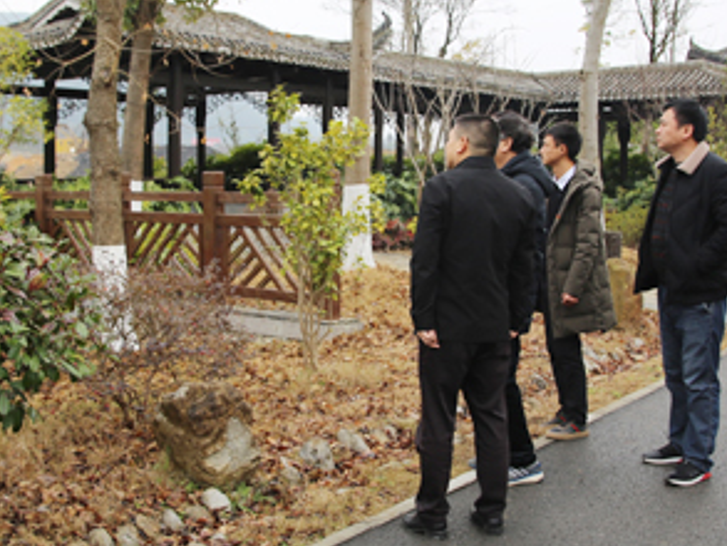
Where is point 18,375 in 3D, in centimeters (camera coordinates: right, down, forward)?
(-134, 40, 349)

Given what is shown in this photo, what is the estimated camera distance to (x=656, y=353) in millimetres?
8398

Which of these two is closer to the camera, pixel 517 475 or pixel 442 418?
pixel 442 418

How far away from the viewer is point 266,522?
162 inches

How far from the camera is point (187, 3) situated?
11506mm

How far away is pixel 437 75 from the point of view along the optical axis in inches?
806

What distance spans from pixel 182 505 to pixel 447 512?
1.21m

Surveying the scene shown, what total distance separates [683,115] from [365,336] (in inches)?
181

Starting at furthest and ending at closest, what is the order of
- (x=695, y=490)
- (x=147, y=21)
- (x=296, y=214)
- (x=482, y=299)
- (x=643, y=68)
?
1. (x=643, y=68)
2. (x=147, y=21)
3. (x=296, y=214)
4. (x=695, y=490)
5. (x=482, y=299)

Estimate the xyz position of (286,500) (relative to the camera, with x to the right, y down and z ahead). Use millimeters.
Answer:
(-370, 1072, 4367)

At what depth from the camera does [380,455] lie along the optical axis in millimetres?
5134

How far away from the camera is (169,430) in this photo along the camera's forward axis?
443 cm

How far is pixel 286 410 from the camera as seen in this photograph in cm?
598

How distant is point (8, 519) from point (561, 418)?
3252mm

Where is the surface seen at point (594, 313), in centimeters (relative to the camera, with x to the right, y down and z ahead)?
(128, 22, 520)

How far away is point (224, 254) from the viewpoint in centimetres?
909

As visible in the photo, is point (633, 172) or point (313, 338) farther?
point (633, 172)

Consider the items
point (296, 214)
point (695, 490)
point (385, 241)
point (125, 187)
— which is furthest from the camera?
point (385, 241)

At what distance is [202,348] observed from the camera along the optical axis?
5.09 meters

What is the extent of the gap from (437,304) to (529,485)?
133 centimetres

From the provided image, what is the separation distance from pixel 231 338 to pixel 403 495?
1566mm

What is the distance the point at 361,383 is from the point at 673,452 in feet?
7.79

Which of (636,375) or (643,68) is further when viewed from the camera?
(643,68)
